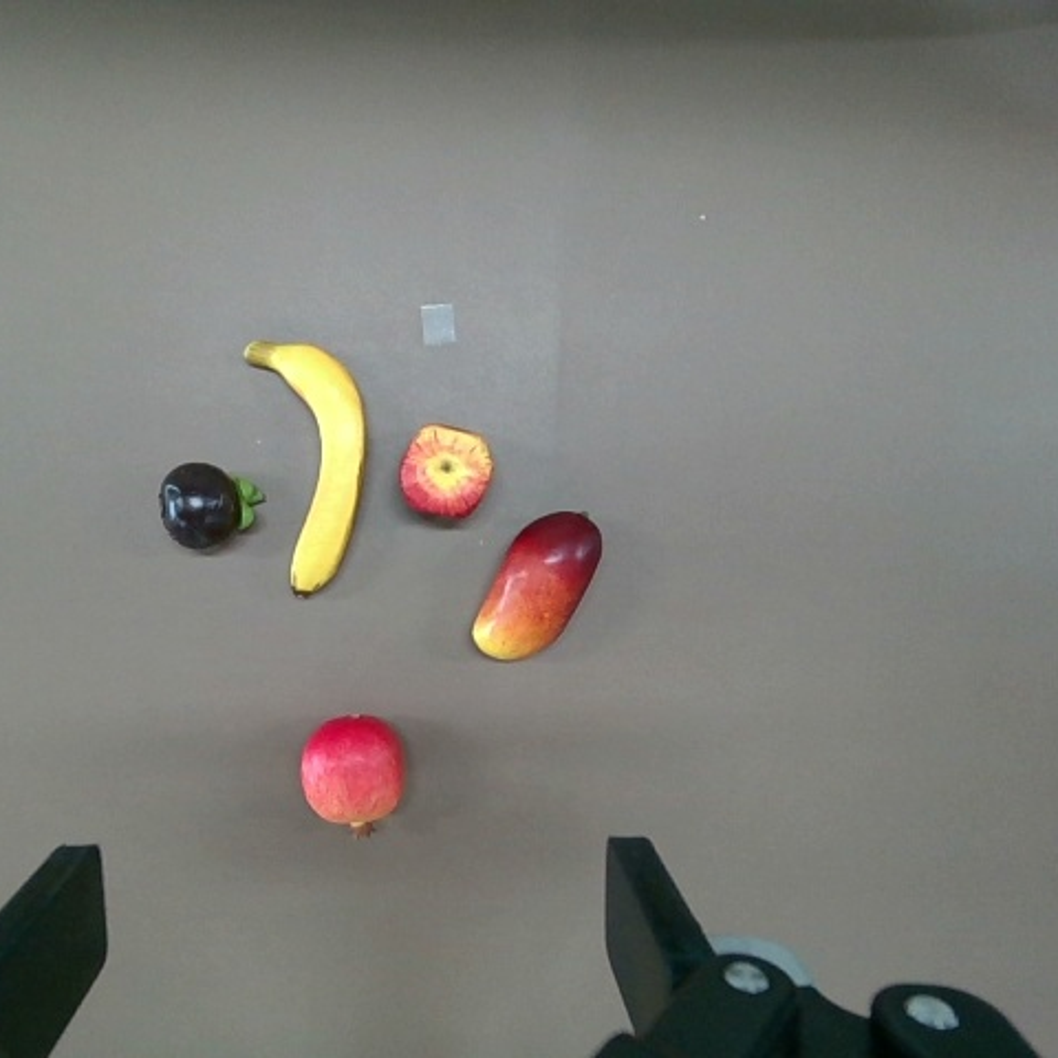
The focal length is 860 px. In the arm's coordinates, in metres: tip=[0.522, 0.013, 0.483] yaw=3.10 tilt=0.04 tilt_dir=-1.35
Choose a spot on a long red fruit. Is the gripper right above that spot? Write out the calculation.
Long red fruit: pixel (552, 560)
Going straight down, the gripper lands at: (409, 586)
Offset right in the picture ≈ 0.102 m
Offset up in the picture ≈ 0.021 m
Picture right, in the arm's axes = (cos(yaw), sin(yaw)) = (cos(3.10), sin(3.10)) = (-0.999, 0.042)
Picture up, in the arm's axes = (-sin(yaw), cos(yaw)) = (-0.042, -0.999)
Move = offset right × picture right + offset up × picture up = 0.102 × (-0.999, 0.042) + 0.021 × (-0.042, -0.999) = (-0.103, -0.017) m
Target = tip + move = (0.522, 0.013) + (-0.103, -0.017) = (0.419, -0.004) m
Distance to move = √((-0.103)² + (-0.017)²) = 0.104 m
Lined up (within 0.02 m)? 0.104 ≥ 0.02, so no
